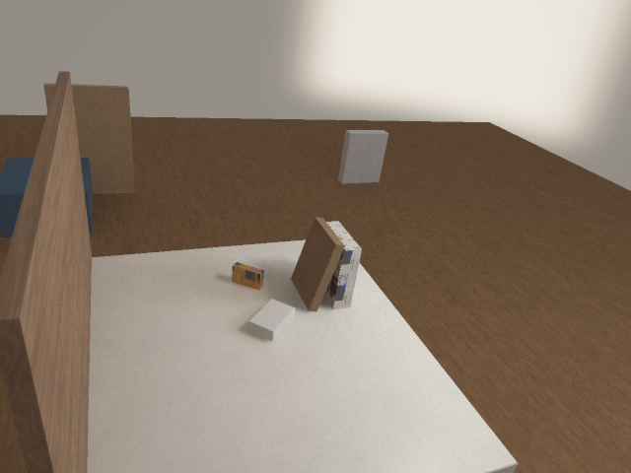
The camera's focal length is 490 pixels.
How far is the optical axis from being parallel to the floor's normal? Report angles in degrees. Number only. 61
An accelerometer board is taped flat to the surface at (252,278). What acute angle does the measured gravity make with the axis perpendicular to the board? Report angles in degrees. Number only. 89
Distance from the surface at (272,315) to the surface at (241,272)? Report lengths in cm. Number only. 16.5
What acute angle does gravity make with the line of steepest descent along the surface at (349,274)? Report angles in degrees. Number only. 0
